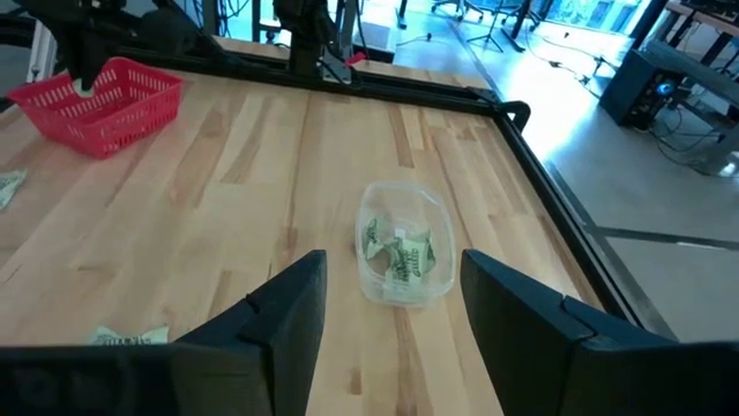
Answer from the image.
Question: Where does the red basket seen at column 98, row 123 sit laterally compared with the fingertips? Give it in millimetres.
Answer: Roughly 308 mm to the left.

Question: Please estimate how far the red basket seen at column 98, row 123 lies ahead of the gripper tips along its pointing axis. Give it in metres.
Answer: I'd say 0.323 m.

